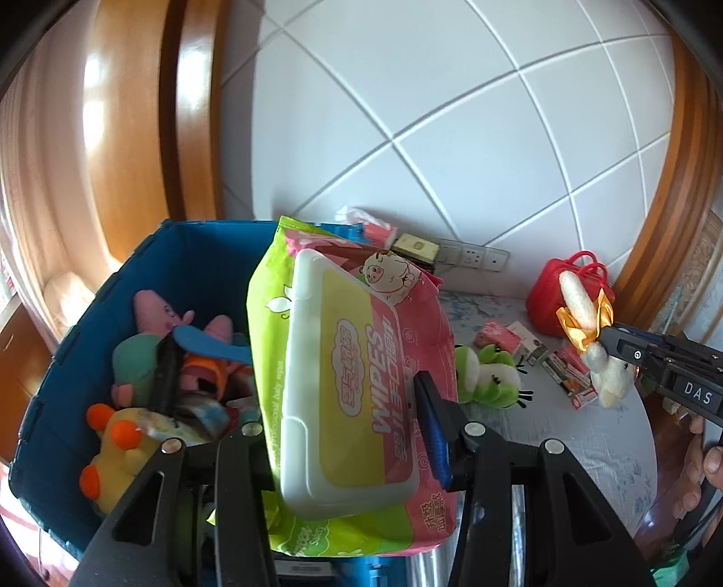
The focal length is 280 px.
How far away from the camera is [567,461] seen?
0.054 m

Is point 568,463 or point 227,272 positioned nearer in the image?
point 568,463

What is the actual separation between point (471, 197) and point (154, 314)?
0.794m

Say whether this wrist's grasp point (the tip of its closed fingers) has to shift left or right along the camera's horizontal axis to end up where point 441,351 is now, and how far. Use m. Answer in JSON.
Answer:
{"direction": "right", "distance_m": 0.044}

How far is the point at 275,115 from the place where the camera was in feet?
1.787

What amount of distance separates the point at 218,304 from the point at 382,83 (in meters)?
0.648

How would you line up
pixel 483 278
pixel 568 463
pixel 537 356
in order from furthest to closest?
pixel 483 278 → pixel 537 356 → pixel 568 463

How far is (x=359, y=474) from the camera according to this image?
70 mm

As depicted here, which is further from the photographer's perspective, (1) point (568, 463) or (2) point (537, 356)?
(2) point (537, 356)

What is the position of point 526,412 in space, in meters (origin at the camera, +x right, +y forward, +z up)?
(0.410, 0.560, -0.264)

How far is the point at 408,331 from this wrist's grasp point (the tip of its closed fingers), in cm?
3.3

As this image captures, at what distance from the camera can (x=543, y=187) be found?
0.653m

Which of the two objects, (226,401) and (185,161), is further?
(185,161)

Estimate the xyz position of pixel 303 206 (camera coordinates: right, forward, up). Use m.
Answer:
(-0.158, 0.717, 0.275)

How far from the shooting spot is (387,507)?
8.0 cm

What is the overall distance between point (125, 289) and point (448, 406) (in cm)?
46.5

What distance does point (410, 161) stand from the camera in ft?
2.093

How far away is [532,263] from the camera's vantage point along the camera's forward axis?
82.8 centimetres

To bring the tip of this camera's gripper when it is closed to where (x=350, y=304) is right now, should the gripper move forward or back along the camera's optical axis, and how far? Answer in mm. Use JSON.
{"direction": "back", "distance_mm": 29}

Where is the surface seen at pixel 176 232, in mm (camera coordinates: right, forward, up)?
(-369, 451, 147)

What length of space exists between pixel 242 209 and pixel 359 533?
809 millimetres

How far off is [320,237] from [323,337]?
54mm

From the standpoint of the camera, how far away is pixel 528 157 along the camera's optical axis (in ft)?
1.969

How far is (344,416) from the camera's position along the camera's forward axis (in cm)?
7.6

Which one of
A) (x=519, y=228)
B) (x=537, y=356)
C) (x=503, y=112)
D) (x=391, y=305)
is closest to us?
(x=391, y=305)

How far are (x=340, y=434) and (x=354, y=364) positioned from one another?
0.079ft

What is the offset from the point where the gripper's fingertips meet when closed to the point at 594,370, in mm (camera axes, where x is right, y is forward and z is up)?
(159, 4, -9)
